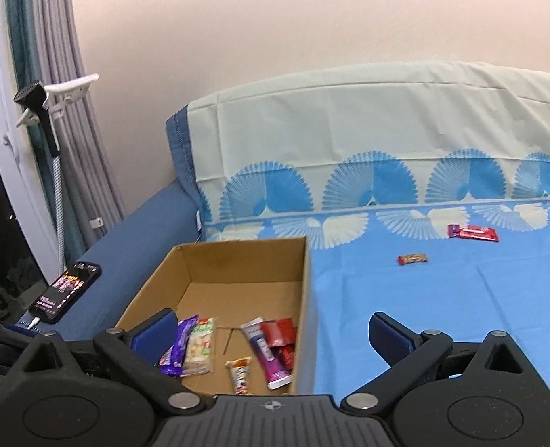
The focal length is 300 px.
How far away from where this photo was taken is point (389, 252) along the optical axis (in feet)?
2.222

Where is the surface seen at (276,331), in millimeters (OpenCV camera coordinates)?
(2, 171, 461)

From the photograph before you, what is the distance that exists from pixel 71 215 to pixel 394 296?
1.026 meters

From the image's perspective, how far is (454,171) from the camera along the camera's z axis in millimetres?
751

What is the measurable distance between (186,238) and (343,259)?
0.410 meters

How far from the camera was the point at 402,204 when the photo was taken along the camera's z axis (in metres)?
0.809

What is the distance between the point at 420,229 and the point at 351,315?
1.154 ft

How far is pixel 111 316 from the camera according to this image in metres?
0.460

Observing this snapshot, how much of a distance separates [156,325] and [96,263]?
539 millimetres

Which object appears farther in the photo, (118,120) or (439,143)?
(118,120)

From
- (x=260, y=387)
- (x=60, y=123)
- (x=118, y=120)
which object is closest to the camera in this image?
(x=260, y=387)

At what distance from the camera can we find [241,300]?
58.6 cm

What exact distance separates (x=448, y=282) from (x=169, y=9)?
1.170 metres

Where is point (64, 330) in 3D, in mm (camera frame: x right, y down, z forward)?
(-340, 165, 377)

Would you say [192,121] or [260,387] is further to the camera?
[192,121]

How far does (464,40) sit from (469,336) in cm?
88.0

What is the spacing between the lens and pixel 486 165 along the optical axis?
2.348 ft

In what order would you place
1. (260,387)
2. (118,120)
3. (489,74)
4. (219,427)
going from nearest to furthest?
1. (219,427)
2. (260,387)
3. (489,74)
4. (118,120)

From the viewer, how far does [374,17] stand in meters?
0.739

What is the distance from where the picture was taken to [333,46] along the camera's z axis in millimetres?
808

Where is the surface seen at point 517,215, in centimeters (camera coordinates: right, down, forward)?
(71.0, -3.8, 67.9)

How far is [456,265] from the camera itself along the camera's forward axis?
57.7 cm

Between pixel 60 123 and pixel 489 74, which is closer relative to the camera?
pixel 489 74
